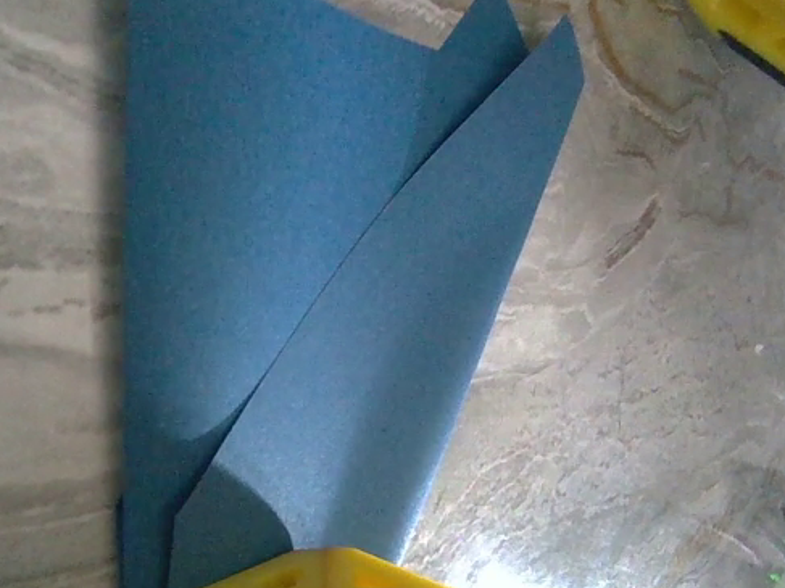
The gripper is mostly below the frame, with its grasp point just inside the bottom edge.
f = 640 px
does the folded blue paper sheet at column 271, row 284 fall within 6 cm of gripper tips Yes.
